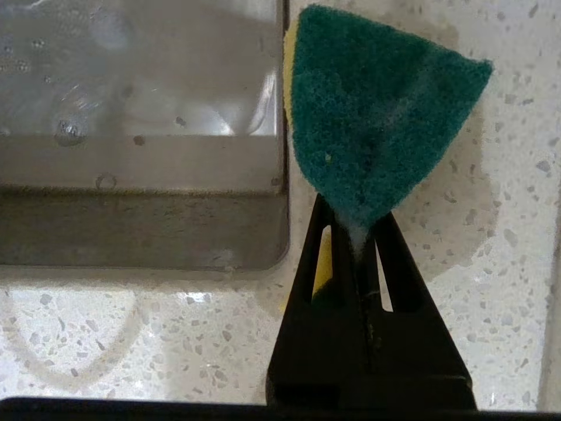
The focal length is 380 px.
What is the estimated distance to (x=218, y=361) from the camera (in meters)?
0.147

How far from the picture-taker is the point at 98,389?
0.151 m

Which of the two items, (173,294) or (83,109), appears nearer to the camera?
(173,294)

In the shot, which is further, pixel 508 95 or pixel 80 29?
pixel 80 29

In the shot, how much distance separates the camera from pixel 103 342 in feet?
0.489

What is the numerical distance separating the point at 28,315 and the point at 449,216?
0.163 m

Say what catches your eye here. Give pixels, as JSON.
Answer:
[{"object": "sponge", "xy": [373, 111]}]

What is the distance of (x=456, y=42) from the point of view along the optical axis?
131 mm

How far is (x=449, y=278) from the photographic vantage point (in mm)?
138

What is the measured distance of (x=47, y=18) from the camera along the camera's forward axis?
1.165 feet

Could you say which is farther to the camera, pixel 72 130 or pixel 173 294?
pixel 72 130

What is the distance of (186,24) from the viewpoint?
34.4 centimetres

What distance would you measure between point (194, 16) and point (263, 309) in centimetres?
29.8

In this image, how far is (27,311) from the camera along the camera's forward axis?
150mm

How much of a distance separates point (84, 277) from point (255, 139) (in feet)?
0.728

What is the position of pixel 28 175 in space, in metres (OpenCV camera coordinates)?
(-0.233, -0.032, 0.370)

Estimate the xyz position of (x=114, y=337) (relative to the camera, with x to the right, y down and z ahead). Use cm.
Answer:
(-6.3, 4.8, 14.9)

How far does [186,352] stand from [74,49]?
325mm
